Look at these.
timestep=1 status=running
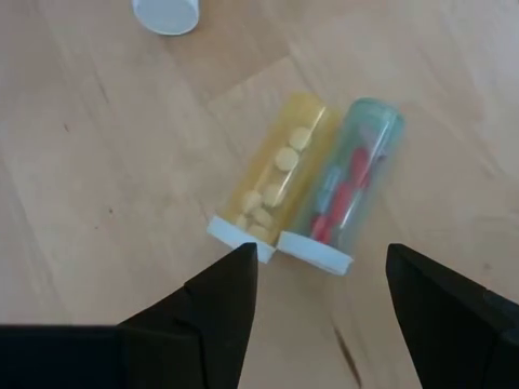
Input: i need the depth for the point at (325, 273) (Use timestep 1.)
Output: 14cm.
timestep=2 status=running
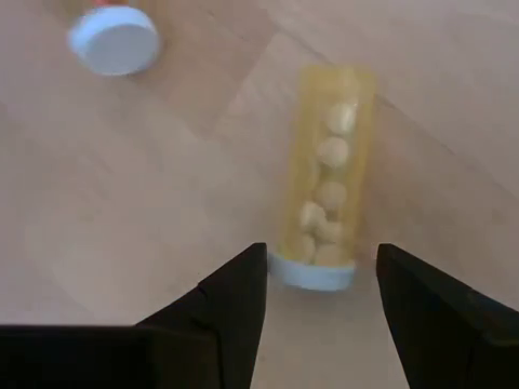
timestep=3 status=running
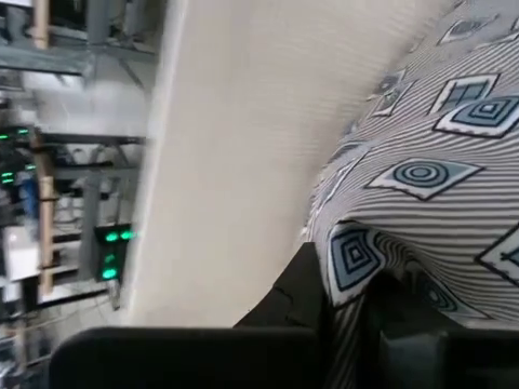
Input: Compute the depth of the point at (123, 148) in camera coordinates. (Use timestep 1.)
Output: 17cm.
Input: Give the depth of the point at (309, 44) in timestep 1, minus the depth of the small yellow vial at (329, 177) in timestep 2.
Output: 4cm.
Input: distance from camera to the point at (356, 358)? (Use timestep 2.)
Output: 12cm.
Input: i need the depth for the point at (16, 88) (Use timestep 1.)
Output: 18cm.
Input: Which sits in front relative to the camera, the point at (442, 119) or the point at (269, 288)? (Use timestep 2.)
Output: The point at (442, 119).
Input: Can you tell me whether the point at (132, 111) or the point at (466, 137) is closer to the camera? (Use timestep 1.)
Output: The point at (466, 137).
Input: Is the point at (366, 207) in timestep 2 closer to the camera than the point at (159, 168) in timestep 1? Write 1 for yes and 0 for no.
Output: 1
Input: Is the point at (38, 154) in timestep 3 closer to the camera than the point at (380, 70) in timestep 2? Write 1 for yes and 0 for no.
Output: 0
